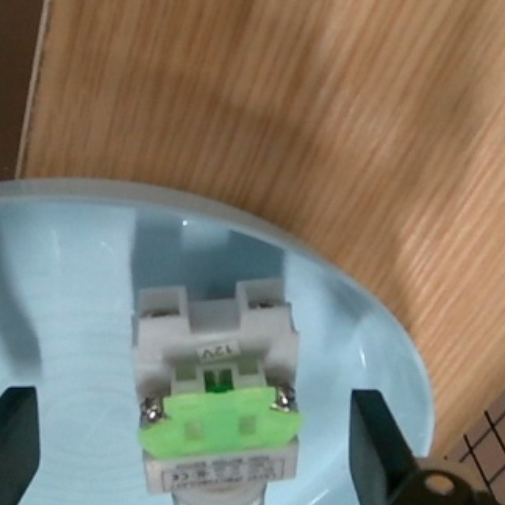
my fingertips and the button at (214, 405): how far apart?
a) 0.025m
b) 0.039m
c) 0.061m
b
